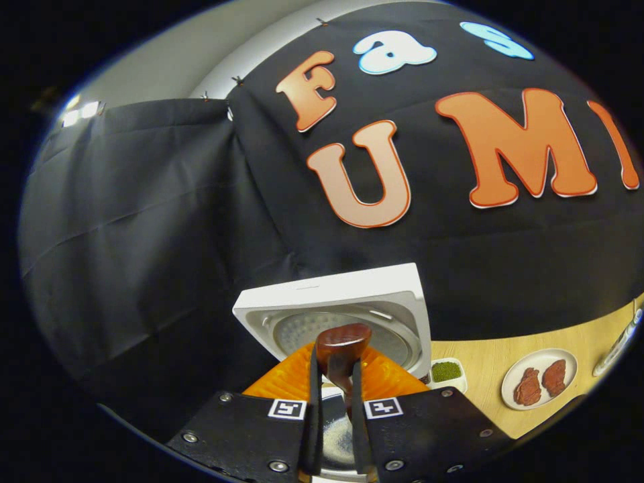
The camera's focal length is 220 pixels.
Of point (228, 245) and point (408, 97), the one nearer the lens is point (408, 97).
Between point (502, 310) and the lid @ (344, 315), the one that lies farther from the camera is point (502, 310).
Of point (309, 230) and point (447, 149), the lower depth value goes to point (447, 149).
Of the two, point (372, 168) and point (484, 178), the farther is point (372, 168).
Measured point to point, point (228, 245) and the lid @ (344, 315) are 0.656 meters apart.
